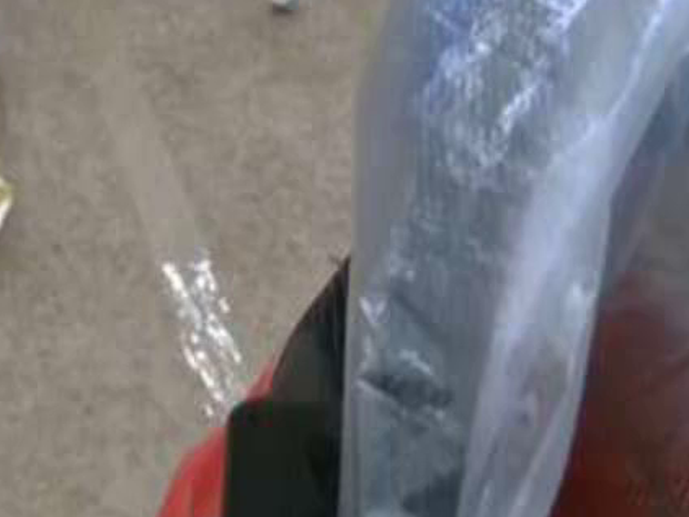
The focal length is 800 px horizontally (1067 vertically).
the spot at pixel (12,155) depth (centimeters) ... 64.4
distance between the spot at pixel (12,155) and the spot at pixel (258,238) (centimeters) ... 20.9
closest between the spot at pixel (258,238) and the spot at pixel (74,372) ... spot at pixel (74,372)
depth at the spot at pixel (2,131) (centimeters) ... 65.7
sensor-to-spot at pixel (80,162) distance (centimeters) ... 65.3
